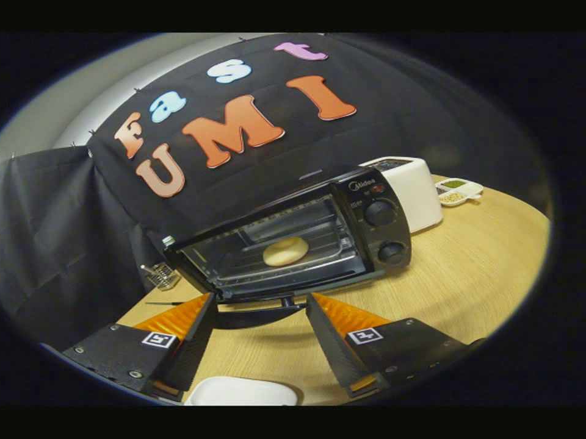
In this image, the depth of point x=259, y=147 is roughly 68.5 cm.
In the real scene, point x=397, y=119 and point x=262, y=110 are separated by 53.3 cm, point to point.
Looking at point x=366, y=299 and point x=155, y=140, the camera sits closer to point x=366, y=299.
